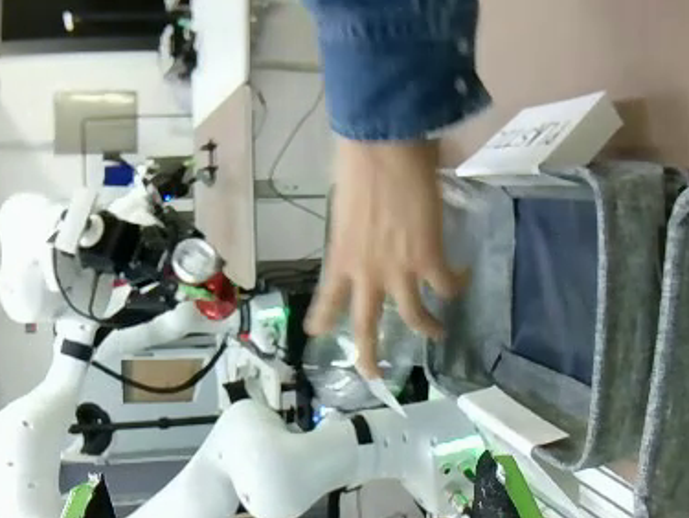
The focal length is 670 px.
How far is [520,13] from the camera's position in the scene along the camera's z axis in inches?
25.57

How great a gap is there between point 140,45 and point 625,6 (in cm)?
544.6

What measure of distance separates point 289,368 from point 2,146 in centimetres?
433.1

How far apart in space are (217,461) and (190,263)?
0.311 m

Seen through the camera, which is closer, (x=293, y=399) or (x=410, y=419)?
(x=410, y=419)

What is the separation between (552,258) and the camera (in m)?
0.629

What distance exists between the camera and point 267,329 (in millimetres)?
2128

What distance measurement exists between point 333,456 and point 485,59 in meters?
0.570

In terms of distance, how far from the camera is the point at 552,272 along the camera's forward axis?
2.061 ft

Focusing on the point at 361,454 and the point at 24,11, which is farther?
the point at 24,11

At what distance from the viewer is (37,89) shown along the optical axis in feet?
16.974

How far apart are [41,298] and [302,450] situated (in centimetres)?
41.5

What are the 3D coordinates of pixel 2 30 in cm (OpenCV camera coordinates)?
(-282.4, -202.3, 496.2)

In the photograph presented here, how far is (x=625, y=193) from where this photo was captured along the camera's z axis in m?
0.430

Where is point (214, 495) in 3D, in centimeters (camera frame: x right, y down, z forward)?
(-17.7, 32.6, 87.4)

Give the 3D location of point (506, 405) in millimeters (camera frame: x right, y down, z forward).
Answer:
(151, 132, 599)

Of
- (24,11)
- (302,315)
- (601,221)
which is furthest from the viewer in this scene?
(24,11)

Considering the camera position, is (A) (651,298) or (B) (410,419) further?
(B) (410,419)

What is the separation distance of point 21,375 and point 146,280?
5549 mm

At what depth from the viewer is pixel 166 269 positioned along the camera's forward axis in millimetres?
790

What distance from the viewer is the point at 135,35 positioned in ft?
17.390

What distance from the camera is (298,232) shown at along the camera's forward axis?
9.861 feet

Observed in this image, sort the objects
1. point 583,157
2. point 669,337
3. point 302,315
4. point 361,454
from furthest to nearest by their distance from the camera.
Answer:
point 302,315 → point 361,454 → point 583,157 → point 669,337
